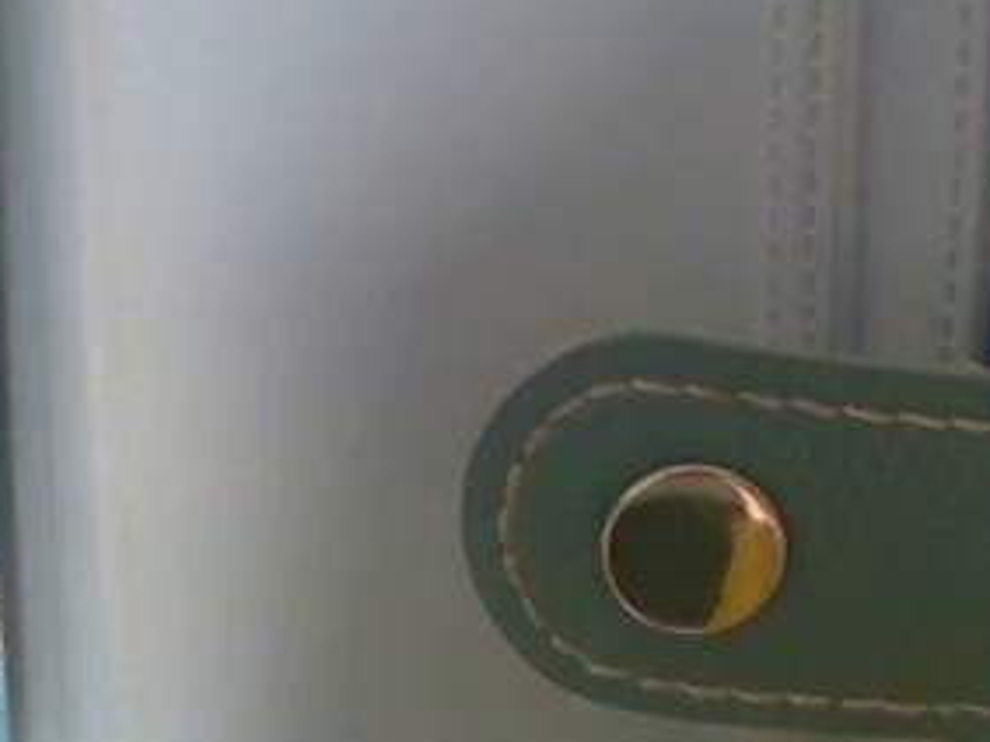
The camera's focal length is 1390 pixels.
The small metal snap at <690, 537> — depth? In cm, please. About 7.8 centimeters.
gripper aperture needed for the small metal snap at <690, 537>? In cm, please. About 1.0 centimeters.
